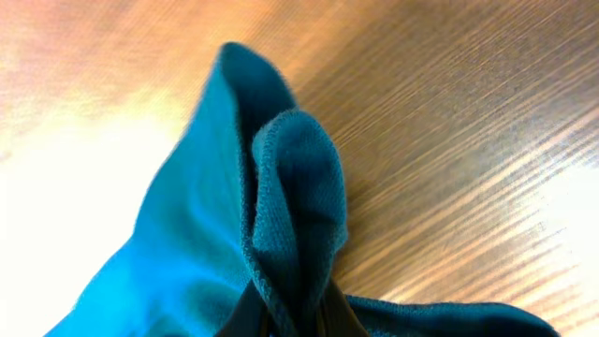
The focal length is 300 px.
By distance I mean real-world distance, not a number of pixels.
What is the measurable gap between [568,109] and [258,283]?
20.0 centimetres

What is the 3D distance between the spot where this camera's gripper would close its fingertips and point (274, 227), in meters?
0.023

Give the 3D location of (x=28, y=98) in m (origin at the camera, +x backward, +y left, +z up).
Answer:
(-0.272, 0.242, 0.062)

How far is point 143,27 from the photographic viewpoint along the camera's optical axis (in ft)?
0.758

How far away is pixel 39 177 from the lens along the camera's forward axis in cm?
28.4

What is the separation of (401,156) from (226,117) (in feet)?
0.390

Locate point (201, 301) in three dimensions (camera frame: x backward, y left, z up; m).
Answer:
(-0.231, 0.073, -0.103)

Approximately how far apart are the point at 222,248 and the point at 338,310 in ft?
0.534

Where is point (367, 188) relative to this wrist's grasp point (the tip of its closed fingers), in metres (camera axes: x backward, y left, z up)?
(-0.112, -0.048, 0.021)

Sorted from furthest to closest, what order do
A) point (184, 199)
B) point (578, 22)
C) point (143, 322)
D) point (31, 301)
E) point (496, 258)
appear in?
point (31, 301) → point (143, 322) → point (184, 199) → point (496, 258) → point (578, 22)

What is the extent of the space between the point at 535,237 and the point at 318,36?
0.612 ft

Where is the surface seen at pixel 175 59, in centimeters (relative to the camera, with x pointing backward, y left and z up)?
(-22.8, 9.2, 8.2)

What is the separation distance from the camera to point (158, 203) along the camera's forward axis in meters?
0.246

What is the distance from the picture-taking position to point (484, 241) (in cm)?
19.3

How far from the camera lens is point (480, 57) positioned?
7.01 inches

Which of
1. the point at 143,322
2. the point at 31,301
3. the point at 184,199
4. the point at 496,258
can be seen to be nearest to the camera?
the point at 496,258

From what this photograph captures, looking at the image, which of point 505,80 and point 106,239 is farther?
point 106,239

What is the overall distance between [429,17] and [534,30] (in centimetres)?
5.7

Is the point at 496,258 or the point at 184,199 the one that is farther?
the point at 184,199

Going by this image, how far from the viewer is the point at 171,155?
0.242 meters

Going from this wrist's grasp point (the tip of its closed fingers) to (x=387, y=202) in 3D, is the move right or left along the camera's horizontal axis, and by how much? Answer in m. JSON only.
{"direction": "right", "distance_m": 0.061}

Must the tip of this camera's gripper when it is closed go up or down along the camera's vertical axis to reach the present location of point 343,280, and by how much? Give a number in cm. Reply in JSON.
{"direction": "down", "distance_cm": 4.8}

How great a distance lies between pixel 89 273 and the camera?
0.941 feet

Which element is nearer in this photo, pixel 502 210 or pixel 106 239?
pixel 502 210

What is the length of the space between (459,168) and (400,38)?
8.9 cm

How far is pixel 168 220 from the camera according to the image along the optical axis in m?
0.240

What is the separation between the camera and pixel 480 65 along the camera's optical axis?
0.179 m
